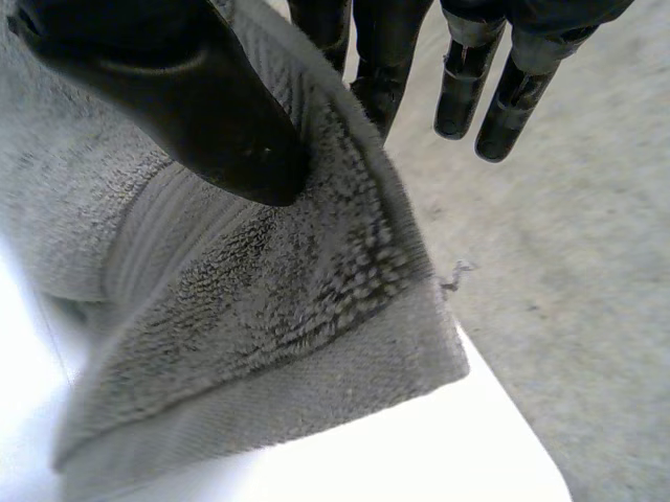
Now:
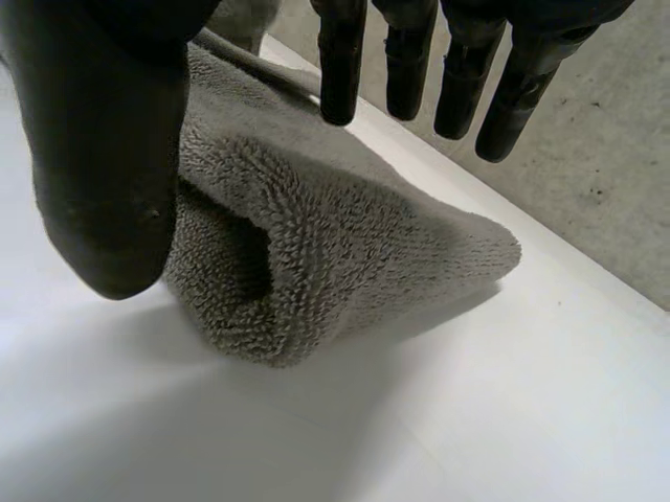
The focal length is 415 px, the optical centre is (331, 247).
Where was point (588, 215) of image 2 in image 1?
[425, 228]
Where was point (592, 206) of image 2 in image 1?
[429, 221]
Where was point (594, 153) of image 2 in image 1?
[441, 177]
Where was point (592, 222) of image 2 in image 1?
[426, 233]
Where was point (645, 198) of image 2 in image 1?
[466, 225]
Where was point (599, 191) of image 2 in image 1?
[437, 210]
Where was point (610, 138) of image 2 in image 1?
[455, 168]
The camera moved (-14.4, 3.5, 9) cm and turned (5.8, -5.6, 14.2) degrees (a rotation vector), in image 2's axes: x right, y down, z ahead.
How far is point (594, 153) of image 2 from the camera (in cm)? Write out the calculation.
Same point in image 1: (441, 177)
Lens distortion: small
Corrected for the turn = (441, 177) rotated by (-5.8, 5.6, -14.2) degrees = (467, 188)
Parallax in x = 467 − 594 = -127 px
Pixels from centre = 467 − 331 = 136 px
Depth = (focal length × move right − pixels from centre × move ahead) / parallax = (415 × (-14.4) − 136 × 9) / (-127) = (-5976 − 1224) / (-127) = -7200 / (-127) = 56.7 cm
